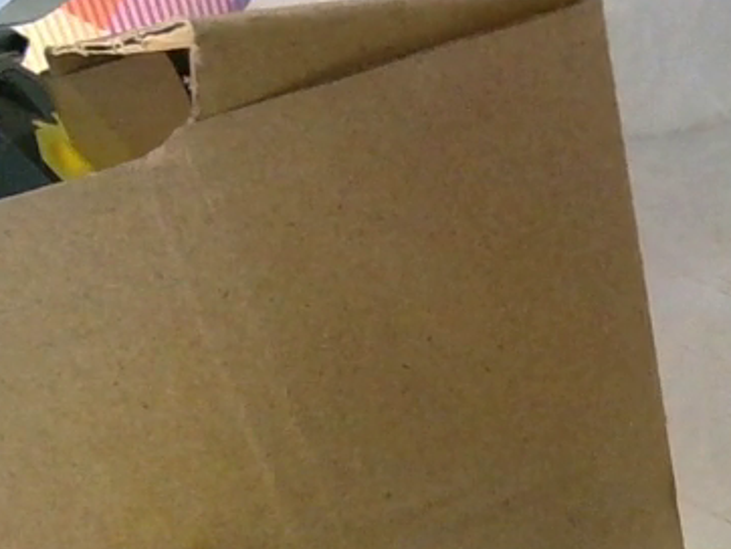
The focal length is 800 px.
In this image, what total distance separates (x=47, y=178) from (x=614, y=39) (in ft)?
0.91

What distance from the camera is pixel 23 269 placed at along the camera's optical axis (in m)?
0.08

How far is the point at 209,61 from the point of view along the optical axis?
0.08 meters

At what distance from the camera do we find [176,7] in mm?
721

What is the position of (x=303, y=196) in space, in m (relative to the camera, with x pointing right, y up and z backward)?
(-0.006, 0.008, -0.081)

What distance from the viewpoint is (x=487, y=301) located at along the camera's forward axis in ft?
0.29

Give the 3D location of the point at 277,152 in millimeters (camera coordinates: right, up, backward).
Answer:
(-9, 12, -80)

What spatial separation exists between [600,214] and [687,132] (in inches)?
11.13

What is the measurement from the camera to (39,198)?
80mm

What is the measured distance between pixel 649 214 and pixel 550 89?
28.1 cm

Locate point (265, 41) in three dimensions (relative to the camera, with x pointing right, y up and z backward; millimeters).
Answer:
(-9, 22, -77)

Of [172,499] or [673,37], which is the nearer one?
[172,499]

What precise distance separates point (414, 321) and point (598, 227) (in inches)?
0.94

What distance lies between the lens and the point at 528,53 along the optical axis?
0.08 metres

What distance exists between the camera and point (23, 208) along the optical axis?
0.265 feet

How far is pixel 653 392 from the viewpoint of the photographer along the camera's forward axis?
0.10 m

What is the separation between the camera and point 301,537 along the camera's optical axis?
0.09 m

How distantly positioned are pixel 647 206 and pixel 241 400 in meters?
0.30

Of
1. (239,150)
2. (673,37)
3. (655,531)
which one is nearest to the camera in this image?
(239,150)

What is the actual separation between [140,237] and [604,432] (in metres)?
0.06

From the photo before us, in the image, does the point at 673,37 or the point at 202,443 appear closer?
the point at 202,443

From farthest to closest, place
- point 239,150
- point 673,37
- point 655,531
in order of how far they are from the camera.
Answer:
1. point 673,37
2. point 655,531
3. point 239,150
